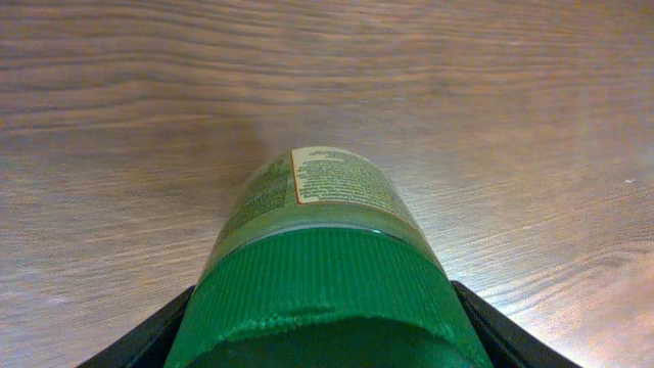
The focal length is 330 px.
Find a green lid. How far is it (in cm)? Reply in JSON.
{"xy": [325, 296], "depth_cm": 5.5}
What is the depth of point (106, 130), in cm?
13.5
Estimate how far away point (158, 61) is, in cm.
14.0
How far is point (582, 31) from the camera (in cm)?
25.3
